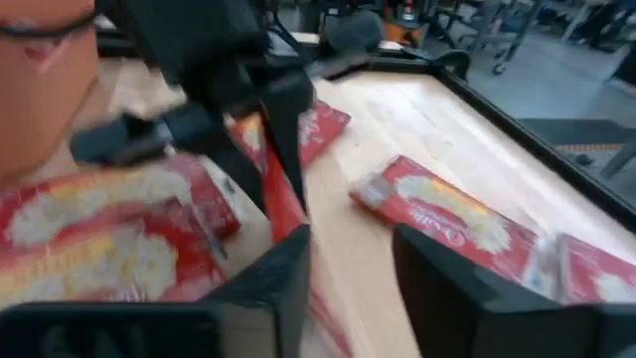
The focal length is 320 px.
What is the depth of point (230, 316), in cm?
3.7
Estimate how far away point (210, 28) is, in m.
0.14
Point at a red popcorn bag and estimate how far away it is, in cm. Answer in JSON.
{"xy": [407, 195], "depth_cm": 30.7}
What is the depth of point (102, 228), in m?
0.20
